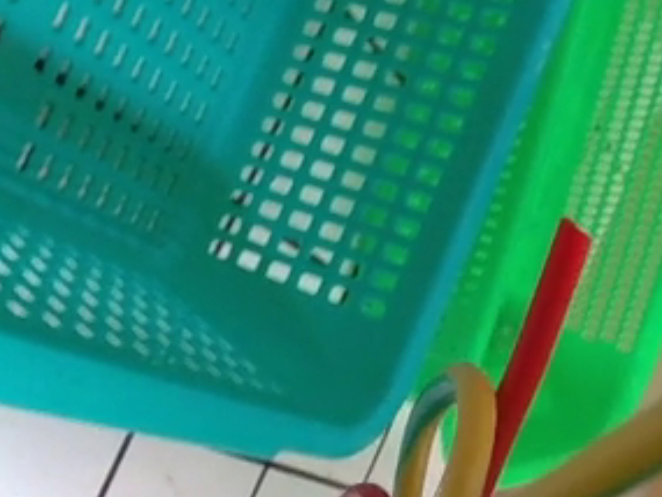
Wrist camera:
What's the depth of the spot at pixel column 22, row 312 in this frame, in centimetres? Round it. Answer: 22 centimetres, roughly.
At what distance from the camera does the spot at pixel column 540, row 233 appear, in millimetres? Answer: The depth is 608 millimetres.
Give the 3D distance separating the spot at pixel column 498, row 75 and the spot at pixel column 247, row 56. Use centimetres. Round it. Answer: Around 10 centimetres, point to point.
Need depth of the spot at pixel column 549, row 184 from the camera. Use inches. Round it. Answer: It's roughly 24 inches from the lens.
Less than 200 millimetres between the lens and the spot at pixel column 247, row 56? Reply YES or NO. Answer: NO
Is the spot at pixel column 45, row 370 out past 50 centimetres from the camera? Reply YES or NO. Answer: NO
